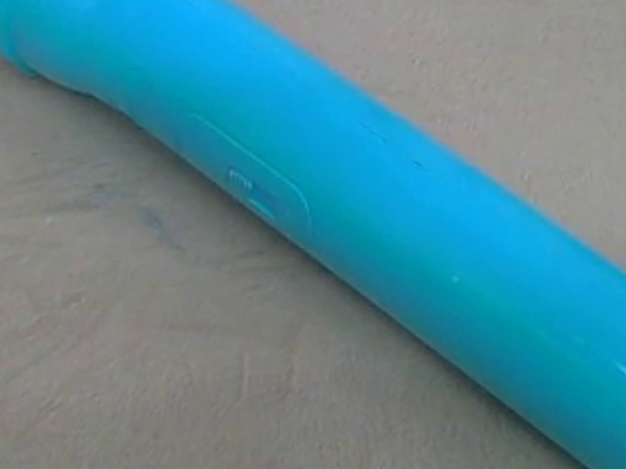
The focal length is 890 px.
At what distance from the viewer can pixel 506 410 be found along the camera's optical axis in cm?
18.1

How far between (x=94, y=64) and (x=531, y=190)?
10.6 centimetres

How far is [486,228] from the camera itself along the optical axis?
0.169 m

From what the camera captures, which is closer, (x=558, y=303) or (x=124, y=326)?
(x=558, y=303)

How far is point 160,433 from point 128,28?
3.39 inches

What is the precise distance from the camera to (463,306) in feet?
0.543

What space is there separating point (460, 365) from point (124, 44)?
96 mm

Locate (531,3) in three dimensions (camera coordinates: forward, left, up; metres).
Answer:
(0.262, -0.060, 0.065)

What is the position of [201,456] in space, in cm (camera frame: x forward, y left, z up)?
(16.8, 2.1, -4.2)

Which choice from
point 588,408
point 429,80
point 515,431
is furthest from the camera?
point 429,80

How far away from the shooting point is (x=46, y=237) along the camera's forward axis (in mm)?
195

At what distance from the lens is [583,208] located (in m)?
0.216

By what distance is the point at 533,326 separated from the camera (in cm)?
16.1

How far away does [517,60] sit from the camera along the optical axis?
24.6 centimetres

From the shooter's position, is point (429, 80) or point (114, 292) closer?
point (114, 292)

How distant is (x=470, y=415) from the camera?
18.0 cm

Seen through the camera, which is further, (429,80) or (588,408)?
(429,80)

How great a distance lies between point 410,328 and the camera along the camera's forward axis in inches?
6.98

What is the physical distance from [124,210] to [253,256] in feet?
0.106

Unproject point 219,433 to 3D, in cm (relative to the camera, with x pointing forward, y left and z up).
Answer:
(17.1, 1.8, -3.8)

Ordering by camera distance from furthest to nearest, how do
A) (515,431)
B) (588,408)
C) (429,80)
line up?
(429,80) → (515,431) → (588,408)
